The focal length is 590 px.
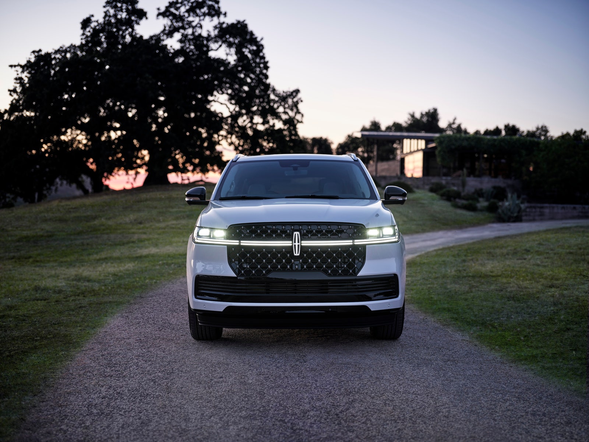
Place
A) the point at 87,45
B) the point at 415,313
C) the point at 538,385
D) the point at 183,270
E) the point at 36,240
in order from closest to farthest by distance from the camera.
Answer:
the point at 538,385 < the point at 415,313 < the point at 183,270 < the point at 36,240 < the point at 87,45

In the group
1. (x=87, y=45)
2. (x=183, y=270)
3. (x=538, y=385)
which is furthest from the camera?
(x=87, y=45)

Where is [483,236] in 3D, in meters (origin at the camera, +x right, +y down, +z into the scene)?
(6.79, 0.56, 21.02)

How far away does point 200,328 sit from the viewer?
5.87m

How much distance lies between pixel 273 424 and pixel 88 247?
1523 cm

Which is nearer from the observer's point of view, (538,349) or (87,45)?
(538,349)

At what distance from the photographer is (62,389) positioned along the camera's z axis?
4.44 metres

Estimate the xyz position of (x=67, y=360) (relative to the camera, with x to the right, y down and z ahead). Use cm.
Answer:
(-206, 126, 531)

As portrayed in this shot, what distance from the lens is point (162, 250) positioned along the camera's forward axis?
54.5 feet

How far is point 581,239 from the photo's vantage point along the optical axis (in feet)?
56.1

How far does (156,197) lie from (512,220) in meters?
18.9

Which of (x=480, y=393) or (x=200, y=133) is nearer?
(x=480, y=393)

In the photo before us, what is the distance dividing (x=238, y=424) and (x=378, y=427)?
881 mm

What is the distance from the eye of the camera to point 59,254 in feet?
52.8

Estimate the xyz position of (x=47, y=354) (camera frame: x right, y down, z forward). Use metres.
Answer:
(-2.32, 1.26, 5.50)

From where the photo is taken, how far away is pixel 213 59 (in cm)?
3769

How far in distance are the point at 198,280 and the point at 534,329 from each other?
3.88m

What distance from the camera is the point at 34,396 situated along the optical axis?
4.27m

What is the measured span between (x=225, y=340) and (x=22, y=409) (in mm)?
2370

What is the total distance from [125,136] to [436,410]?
3556 cm

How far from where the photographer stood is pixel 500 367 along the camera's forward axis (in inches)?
202

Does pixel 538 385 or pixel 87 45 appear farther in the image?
pixel 87 45

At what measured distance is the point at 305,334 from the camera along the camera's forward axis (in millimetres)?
6348
